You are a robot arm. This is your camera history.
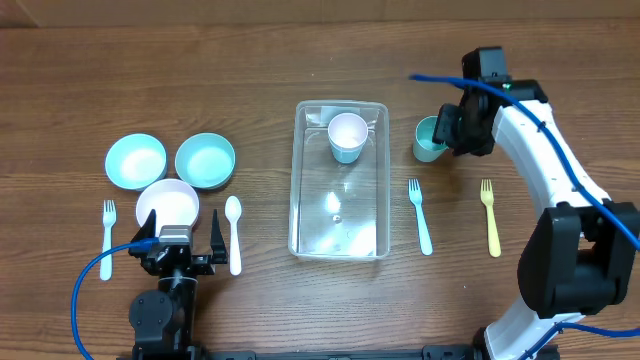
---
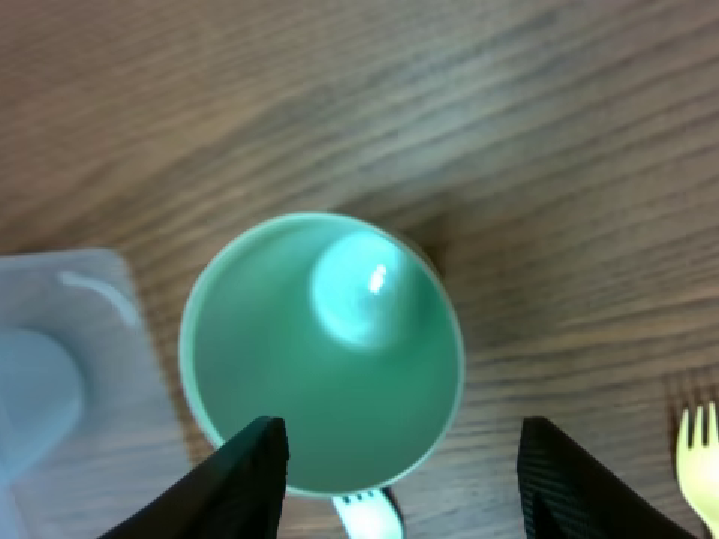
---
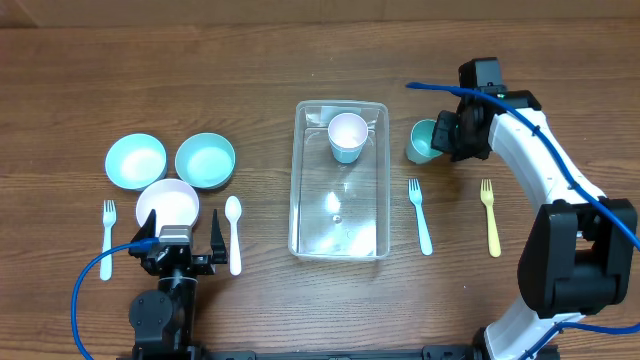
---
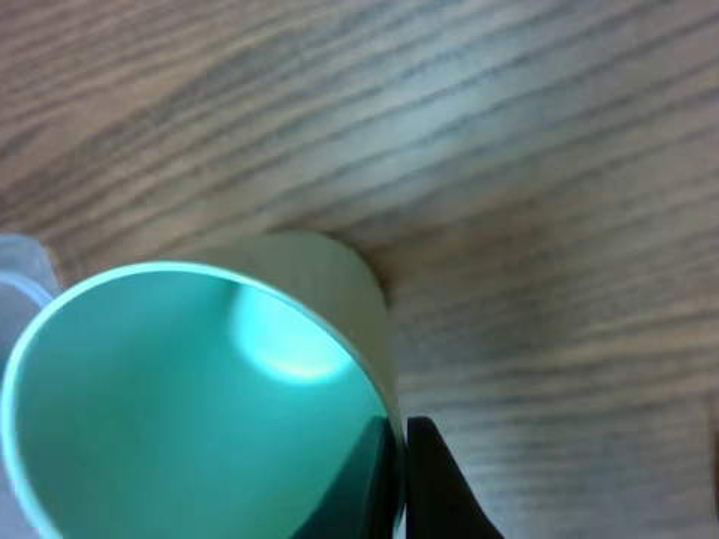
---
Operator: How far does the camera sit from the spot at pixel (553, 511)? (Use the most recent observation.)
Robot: 16.9 cm
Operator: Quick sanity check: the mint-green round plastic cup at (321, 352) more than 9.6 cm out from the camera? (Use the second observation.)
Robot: yes
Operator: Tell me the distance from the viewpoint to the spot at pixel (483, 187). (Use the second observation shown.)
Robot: 19.1 cm
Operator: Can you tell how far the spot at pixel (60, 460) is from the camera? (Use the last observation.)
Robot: 10.2 cm
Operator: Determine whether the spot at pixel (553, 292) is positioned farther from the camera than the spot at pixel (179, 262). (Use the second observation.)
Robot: no
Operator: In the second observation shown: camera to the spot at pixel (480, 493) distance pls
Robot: 21.4 cm
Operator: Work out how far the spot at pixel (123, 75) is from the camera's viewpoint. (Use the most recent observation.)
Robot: 17.1 cm
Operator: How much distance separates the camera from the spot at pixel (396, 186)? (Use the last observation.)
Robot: 16.0 cm
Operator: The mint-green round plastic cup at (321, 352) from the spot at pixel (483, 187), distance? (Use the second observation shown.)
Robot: 9.1 cm
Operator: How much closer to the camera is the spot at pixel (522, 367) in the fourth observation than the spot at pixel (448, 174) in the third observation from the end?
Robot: 3.1 cm
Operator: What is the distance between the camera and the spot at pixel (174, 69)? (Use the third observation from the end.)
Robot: 20.8 cm
